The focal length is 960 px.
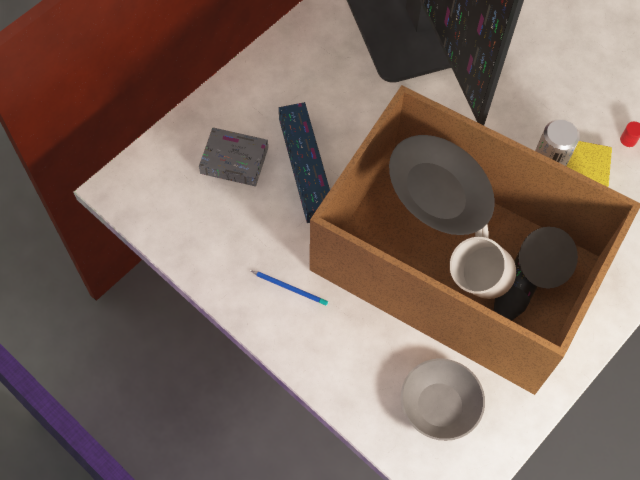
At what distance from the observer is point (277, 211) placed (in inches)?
59.12

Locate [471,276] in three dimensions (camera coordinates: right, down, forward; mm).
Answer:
(223, 54, 1411)

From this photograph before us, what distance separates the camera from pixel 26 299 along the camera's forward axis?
2118 mm

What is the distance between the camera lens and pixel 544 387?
1.384 m

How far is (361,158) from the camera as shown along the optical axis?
1.360 metres

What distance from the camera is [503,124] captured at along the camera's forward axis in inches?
62.18

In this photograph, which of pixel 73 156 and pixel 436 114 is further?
pixel 73 156

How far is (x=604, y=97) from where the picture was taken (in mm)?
1606

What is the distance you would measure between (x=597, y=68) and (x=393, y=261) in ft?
1.989

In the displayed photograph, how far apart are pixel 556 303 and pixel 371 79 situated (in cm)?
48.7

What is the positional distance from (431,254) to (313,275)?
0.606ft

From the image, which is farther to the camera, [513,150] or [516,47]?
[516,47]

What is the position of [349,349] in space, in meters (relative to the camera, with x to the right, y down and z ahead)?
(0.043, 0.161, 1.404)

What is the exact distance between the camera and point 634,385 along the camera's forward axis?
6.747 ft

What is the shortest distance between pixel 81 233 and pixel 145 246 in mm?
448

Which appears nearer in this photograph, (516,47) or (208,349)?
(516,47)

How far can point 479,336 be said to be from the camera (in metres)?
1.317
